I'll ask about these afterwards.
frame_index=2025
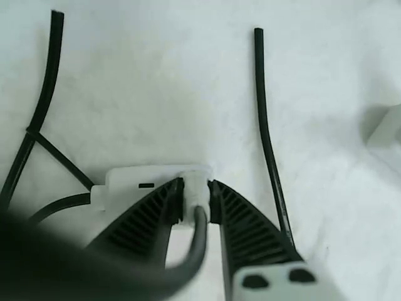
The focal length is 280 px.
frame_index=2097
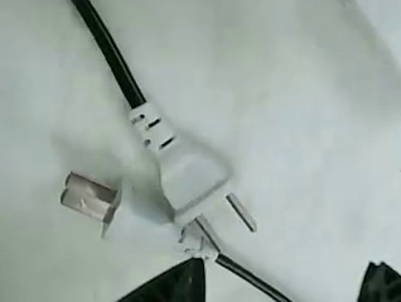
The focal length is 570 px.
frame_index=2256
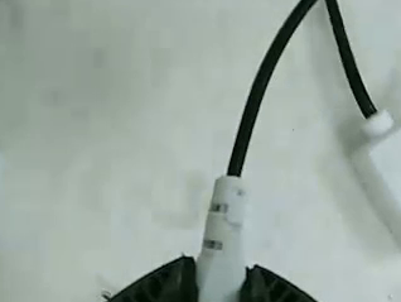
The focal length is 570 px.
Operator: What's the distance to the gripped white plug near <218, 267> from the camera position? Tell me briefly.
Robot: About 129 millimetres from the camera.
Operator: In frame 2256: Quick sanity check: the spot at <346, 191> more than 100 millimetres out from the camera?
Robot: Yep.
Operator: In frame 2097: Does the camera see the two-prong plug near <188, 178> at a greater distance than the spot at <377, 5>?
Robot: Yep.
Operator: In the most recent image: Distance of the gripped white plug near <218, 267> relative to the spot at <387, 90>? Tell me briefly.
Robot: Roughly 129 millimetres in a straight line.
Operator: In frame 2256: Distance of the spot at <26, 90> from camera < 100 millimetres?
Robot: Nope.
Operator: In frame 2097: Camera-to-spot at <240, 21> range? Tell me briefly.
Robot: Somewhere near 166 millimetres.
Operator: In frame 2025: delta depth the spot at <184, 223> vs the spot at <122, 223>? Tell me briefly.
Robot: 28 millimetres farther.
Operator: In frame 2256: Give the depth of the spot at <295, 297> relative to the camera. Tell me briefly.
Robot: Approximately 119 millimetres.
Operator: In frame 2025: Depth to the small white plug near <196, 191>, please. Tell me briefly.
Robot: It's roughly 127 millimetres from the lens.
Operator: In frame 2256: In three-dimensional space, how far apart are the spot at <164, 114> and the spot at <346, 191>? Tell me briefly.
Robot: roughly 77 millimetres
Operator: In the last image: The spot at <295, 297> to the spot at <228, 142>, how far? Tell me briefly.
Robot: Just about 108 millimetres.
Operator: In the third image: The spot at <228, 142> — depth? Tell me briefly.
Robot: 221 millimetres from the camera.
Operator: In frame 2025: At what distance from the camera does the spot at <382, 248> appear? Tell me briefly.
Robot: Roughly 148 millimetres.
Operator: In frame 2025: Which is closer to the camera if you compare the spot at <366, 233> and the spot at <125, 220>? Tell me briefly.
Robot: Pretty sure it's the spot at <125, 220>.
